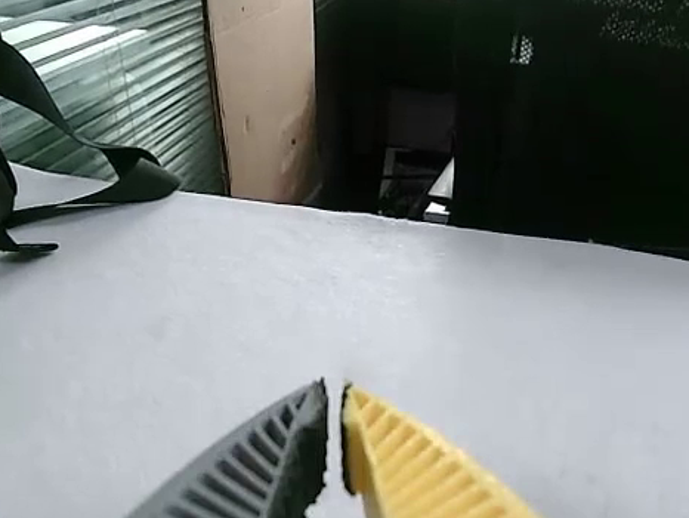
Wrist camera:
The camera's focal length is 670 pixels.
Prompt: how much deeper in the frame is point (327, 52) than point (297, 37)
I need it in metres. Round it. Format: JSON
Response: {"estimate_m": 0.2}

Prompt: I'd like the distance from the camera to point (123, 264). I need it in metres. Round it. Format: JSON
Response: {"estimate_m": 0.5}

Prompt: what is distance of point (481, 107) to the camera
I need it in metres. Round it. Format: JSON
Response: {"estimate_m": 0.6}

